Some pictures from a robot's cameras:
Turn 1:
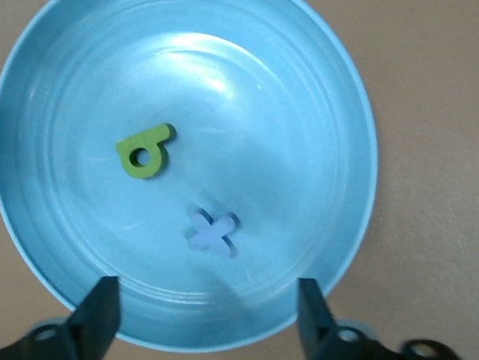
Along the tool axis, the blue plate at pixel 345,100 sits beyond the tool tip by 1.9 centimetres.
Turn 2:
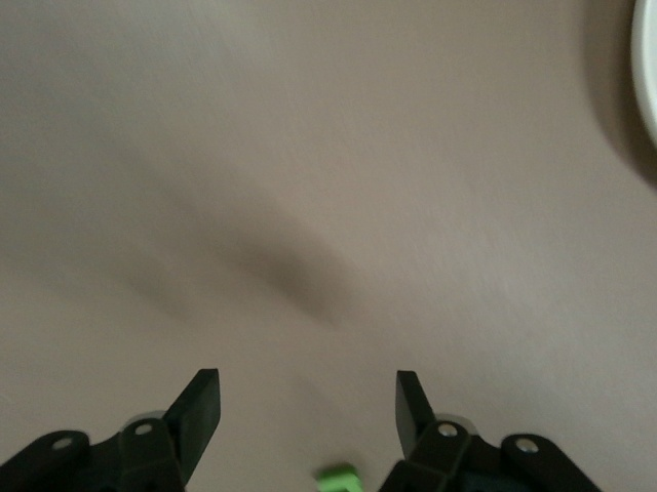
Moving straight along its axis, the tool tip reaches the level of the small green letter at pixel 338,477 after 5.9 centimetres.
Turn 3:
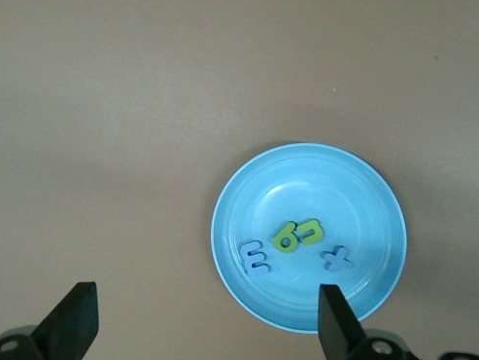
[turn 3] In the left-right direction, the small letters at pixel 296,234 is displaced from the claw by 8.1 centimetres to the right.
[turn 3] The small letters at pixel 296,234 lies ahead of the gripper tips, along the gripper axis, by 24.6 centimetres.
